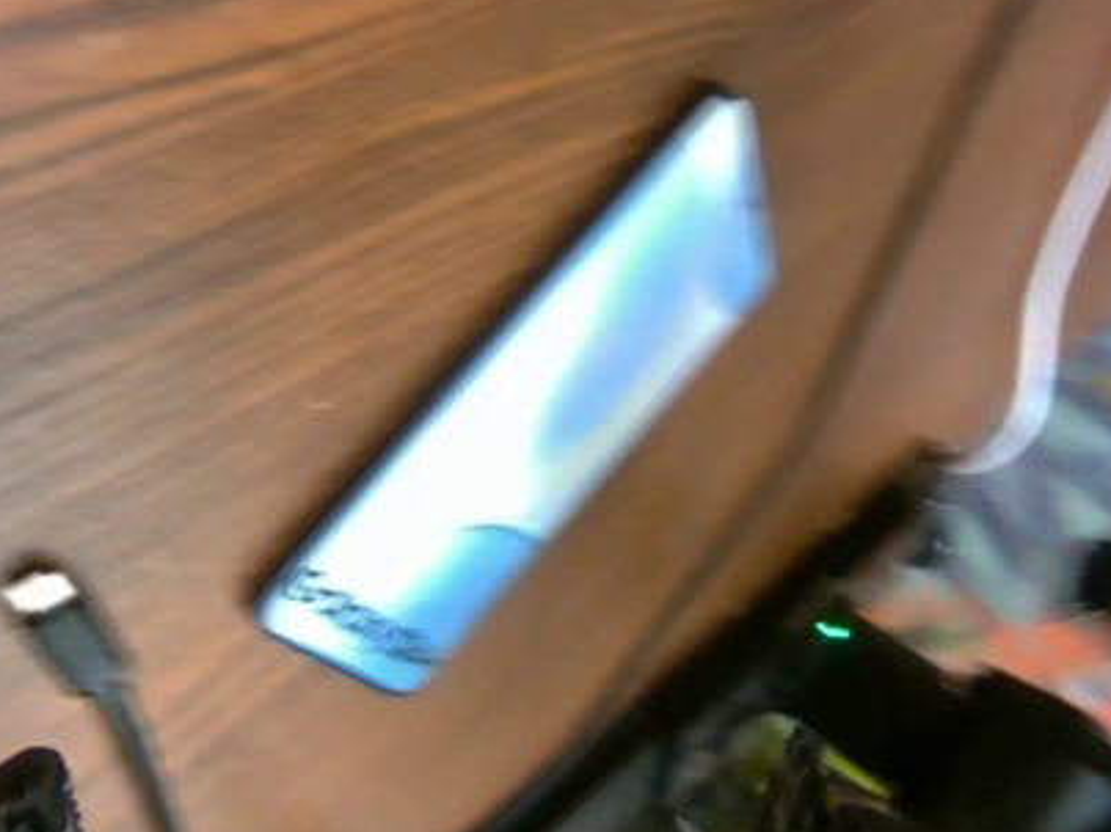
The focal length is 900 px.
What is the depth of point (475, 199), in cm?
17.2
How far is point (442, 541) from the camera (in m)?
0.217
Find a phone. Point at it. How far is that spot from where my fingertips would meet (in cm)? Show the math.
Where the fingertips would meet: at (423, 798), depth ≈ 9.5 cm
Phone: at (425, 544), depth ≈ 21.3 cm
Forward = object depth − fingertip depth = 21.3 − 9.5 = 11.8 cm
Right of the fingertips ≈ -0.1 cm
Down from the fingertips ≈ -1.9 cm
Straight-line distance = √(forward² + right² + down²) = √(11.8² + (-0.1)² + (-1.9)²) = 12.0 cm
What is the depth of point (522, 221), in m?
0.184
